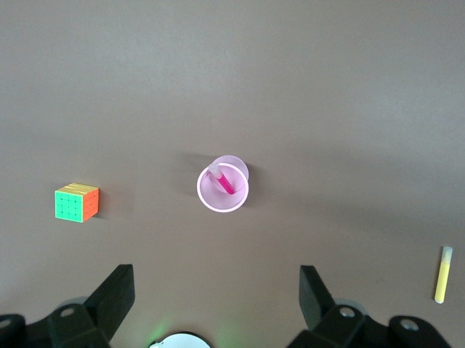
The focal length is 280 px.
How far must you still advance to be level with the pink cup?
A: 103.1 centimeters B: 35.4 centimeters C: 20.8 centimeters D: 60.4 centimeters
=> B
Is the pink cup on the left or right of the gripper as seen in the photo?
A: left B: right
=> A
